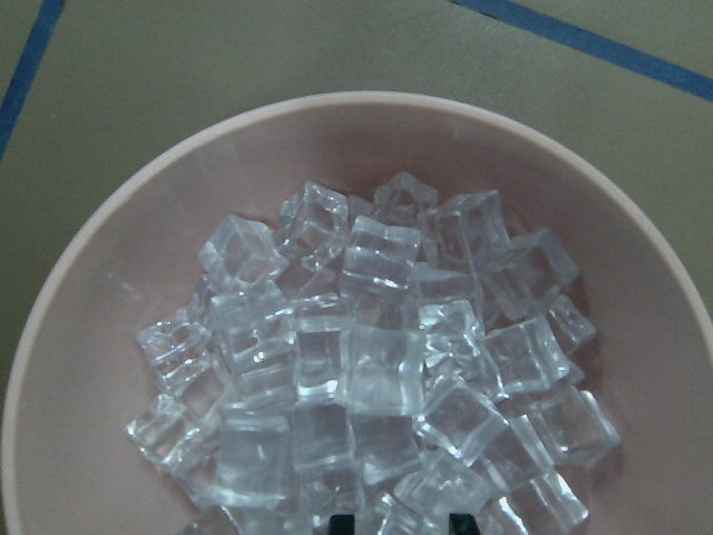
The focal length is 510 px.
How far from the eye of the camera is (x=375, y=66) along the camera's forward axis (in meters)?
0.239

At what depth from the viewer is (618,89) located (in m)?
0.238

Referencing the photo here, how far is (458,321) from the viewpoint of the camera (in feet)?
0.601

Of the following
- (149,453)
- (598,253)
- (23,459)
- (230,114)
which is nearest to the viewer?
(23,459)

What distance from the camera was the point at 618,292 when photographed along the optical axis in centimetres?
16.6

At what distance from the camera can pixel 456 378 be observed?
180mm

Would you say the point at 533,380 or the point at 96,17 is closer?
the point at 533,380

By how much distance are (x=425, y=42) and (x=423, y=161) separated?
0.314 ft

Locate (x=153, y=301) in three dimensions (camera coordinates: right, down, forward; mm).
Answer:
(-73, 13, 184)

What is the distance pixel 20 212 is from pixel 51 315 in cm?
12.4

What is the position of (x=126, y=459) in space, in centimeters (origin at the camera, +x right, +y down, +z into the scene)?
(-8.3, 6.9, 18.4)

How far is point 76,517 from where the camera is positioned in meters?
0.160

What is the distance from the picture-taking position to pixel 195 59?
0.784ft

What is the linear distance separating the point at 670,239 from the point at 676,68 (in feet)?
0.261

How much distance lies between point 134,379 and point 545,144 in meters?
0.159

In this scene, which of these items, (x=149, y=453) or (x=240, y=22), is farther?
(x=240, y=22)

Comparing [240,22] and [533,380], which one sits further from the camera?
[240,22]

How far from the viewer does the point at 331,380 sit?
0.588 ft

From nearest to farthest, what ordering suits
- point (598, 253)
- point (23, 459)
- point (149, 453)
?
point (23, 459) → point (598, 253) → point (149, 453)

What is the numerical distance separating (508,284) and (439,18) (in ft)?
0.443

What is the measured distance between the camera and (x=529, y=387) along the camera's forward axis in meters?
0.181

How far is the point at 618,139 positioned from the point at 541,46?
56 mm

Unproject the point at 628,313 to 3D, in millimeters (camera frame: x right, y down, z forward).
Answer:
(87, 15, 166)
